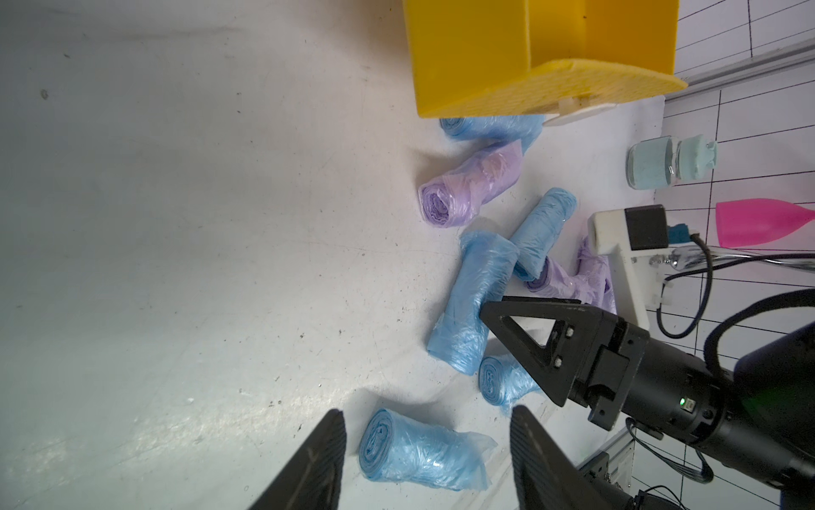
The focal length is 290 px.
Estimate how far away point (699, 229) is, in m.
0.607
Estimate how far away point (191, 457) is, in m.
0.144
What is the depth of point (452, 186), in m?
0.203
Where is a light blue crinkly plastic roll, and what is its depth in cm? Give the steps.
Pixel: (536, 234)
Edges: (515, 275), (561, 188)
Apparent size = √((561 - 515)² + (275 - 188)²) = 98 px
Physical size ≈ 10.6 cm
Depth = focal length × physical size / apparent size = 290 × 10.6 / 98 = 31.4 cm
